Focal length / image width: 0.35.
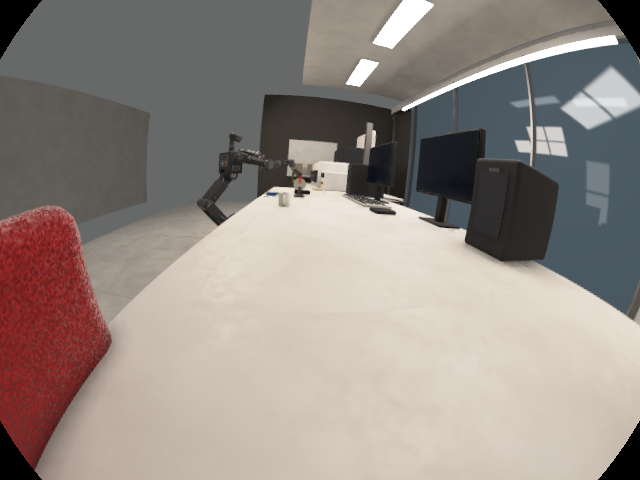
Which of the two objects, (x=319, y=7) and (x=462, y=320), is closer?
(x=462, y=320)

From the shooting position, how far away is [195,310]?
313mm

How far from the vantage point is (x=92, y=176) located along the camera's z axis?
133.79 inches

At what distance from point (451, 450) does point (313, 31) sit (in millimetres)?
3724

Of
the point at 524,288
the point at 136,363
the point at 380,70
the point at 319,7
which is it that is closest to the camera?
the point at 136,363

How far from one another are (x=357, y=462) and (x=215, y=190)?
2.394m

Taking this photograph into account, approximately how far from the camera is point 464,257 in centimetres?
68.2

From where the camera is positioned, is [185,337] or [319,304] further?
[319,304]

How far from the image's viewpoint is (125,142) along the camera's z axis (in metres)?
4.492

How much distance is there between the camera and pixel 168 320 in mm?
274

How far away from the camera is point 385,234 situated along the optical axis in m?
0.904

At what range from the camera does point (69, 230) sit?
133 millimetres

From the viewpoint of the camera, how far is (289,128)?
5395 millimetres

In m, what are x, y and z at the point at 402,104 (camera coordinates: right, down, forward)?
(2.142, -3.518, 4.730)

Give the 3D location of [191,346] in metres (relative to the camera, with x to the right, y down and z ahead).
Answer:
(-0.171, 0.142, 0.237)

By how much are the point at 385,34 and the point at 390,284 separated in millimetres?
3303

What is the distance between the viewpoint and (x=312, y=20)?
1860mm

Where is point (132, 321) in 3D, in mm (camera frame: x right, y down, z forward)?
(-298, 130, 246)

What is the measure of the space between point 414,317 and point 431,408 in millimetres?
188

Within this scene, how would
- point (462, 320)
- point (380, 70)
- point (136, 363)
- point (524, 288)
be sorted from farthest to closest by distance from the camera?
point (380, 70)
point (524, 288)
point (462, 320)
point (136, 363)

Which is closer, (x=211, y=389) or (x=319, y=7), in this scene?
(x=211, y=389)

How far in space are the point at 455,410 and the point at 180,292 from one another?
1.532ft

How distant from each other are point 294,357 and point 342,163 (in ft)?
12.272
